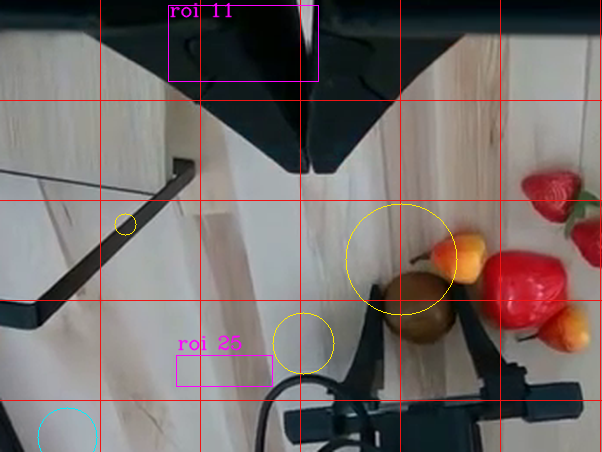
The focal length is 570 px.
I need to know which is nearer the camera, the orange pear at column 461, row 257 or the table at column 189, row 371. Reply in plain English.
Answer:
The closer one is the orange pear.
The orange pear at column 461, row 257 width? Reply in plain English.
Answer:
The orange pear at column 461, row 257: about 2.9 cm.
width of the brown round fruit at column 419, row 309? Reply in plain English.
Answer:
About 4.5 cm, judging by the image.
